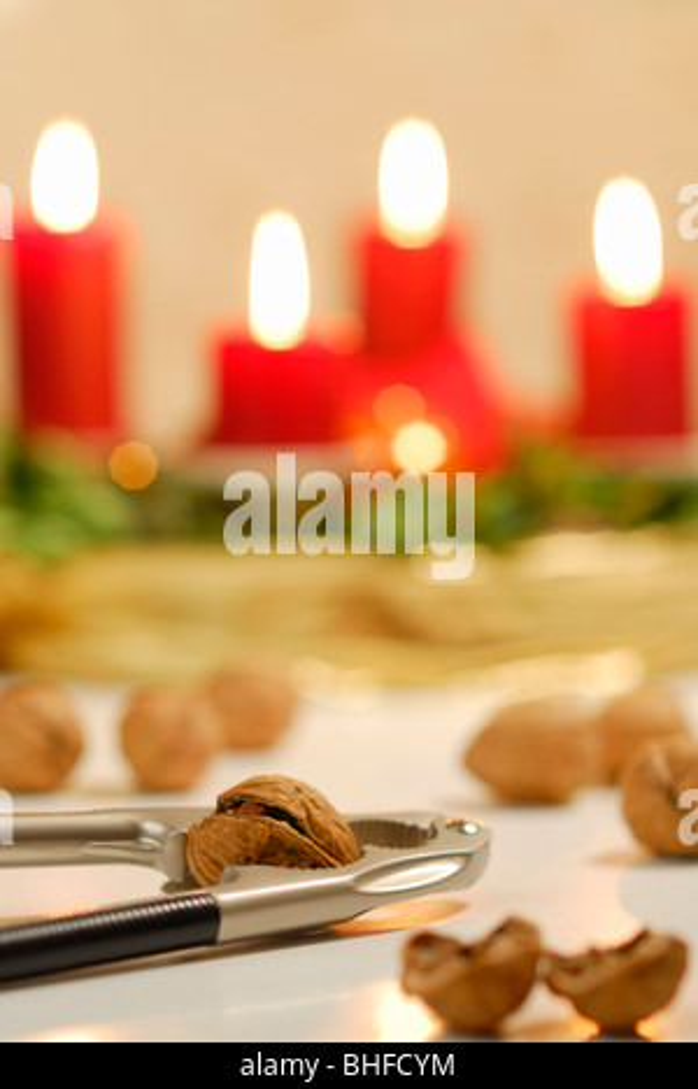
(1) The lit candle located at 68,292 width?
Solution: I'd estimate 1.7 in.
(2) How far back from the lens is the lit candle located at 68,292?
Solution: Around 44.5 in.
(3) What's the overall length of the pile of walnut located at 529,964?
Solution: Around 2.6 in long.
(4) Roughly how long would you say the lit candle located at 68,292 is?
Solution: About 5.0 in, I think.
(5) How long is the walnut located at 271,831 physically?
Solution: It measures roughly 1.6 in.
